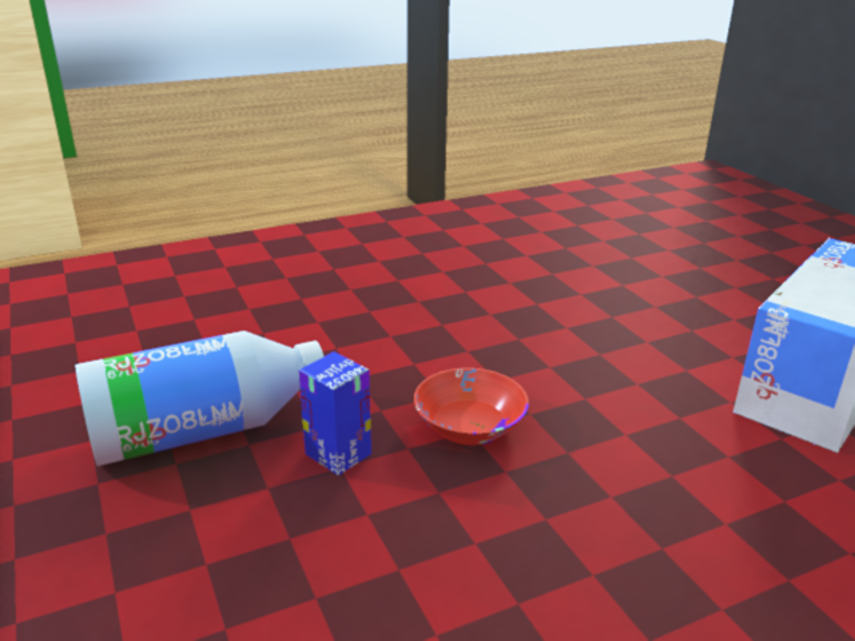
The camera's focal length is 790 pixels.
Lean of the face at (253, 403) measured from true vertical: 2°
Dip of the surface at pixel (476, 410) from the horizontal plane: 0°
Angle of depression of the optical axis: 29°
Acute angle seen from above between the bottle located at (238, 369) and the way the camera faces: 65°
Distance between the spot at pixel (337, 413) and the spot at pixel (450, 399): 10.8 cm
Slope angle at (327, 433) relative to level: 90°
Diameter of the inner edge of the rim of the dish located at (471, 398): 7.0 cm
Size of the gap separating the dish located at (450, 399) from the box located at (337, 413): 3.4 cm
